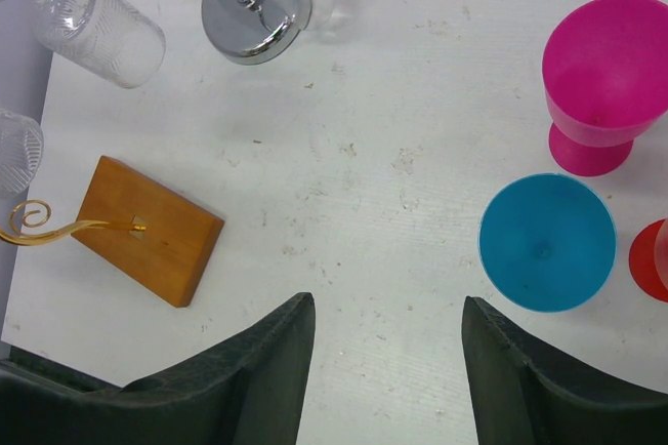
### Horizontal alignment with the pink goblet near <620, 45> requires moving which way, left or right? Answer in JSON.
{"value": "right"}

